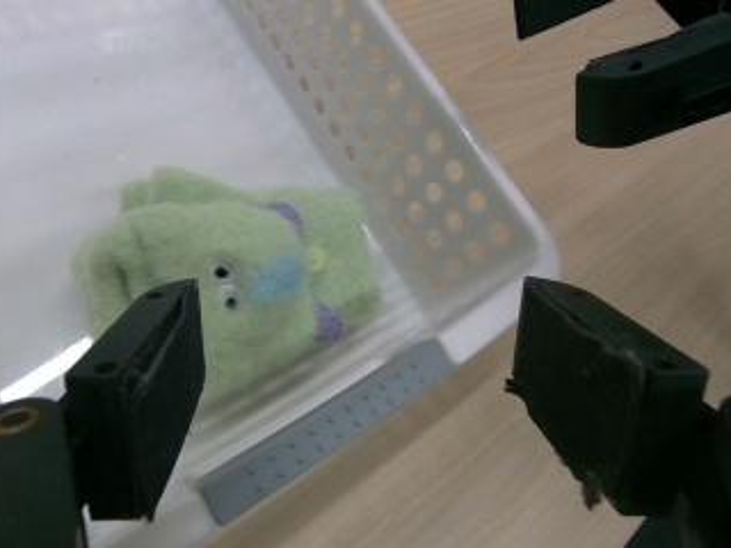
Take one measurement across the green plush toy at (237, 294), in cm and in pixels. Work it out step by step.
Real span ≈ 8.3 cm
Opposite edges: (181, 169), (272, 369)
Apparent span = sqrt((272 - 181)^2 + (369 - 169)^2) = 220 px
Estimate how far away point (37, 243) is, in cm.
20.5
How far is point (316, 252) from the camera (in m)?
0.198
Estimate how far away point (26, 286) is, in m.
0.196
